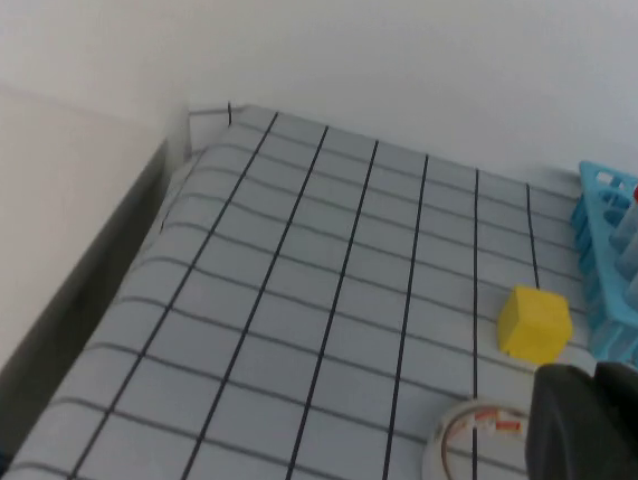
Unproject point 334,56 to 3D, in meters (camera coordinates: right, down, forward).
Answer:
(0.015, -0.173, 0.641)

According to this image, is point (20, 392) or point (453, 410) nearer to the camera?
point (453, 410)

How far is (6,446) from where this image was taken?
1.559 ft

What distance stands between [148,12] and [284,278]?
0.331 metres

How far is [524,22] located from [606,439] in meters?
0.552

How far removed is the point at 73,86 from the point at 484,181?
442 mm

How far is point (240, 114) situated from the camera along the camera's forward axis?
675 mm

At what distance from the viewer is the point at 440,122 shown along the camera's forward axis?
0.652 meters

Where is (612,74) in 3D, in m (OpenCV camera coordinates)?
(0.250, -0.141, 0.579)

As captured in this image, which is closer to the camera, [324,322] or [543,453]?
[543,453]

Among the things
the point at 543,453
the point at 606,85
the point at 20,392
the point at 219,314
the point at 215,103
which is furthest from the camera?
the point at 215,103

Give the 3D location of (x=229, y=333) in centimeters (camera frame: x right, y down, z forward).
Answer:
(-5.7, 6.0, 43.2)

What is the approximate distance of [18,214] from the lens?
23.20 inches

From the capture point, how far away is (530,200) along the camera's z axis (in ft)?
2.149

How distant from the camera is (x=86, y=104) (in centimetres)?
74.4

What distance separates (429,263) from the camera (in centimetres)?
54.1

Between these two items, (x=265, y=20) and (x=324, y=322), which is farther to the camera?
(x=265, y=20)

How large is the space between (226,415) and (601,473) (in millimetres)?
322

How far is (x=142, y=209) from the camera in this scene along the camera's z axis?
0.720 metres

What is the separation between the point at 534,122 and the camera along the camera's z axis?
62.8cm

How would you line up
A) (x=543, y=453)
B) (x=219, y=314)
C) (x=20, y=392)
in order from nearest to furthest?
1. (x=543, y=453)
2. (x=219, y=314)
3. (x=20, y=392)

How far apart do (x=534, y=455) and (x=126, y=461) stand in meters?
0.278

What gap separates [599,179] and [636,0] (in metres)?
0.151
